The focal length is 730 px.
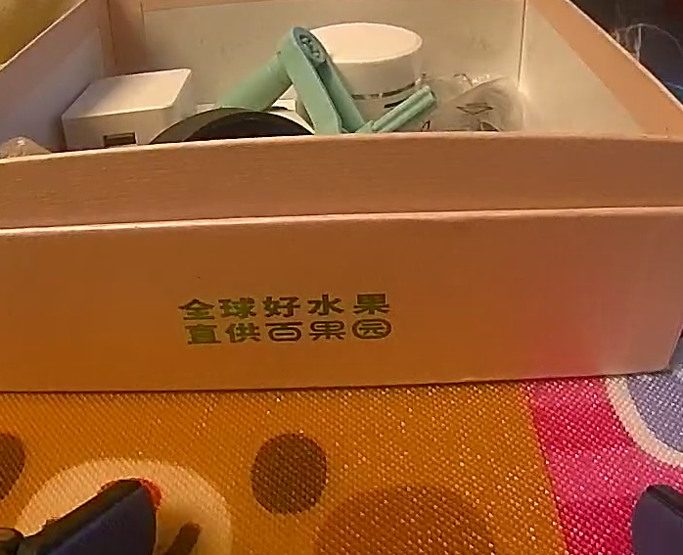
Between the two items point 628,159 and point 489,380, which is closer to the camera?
point 628,159

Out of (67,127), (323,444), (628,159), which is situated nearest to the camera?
(628,159)

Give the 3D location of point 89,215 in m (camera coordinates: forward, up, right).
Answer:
(0.156, 0.014, -0.056)

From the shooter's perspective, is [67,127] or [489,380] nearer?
[489,380]

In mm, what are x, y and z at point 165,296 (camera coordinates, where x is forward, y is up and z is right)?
(165, -4, -41)

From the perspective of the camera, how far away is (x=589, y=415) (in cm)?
17.3

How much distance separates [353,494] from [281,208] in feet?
0.211

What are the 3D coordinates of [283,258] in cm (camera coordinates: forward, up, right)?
(16.0, 0.4, -1.3)

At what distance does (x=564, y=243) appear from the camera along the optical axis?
0.514 ft

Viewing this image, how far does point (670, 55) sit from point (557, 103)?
7.273 feet

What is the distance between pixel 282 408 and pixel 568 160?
91 millimetres

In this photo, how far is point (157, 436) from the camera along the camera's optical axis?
17.3 centimetres

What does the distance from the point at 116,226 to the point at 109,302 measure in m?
0.021

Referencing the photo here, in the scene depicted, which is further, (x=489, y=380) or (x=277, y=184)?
(x=489, y=380)

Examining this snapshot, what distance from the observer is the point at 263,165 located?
151mm

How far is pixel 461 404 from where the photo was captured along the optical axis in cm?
17.8

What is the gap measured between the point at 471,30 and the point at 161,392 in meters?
0.218

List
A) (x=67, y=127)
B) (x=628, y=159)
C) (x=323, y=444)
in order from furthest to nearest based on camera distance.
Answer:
(x=67, y=127) → (x=323, y=444) → (x=628, y=159)

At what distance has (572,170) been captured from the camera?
0.490 ft

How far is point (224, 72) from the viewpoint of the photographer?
0.334 m

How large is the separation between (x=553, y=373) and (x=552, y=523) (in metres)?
0.044

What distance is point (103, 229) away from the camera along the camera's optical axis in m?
0.156

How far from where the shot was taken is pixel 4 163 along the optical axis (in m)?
0.149
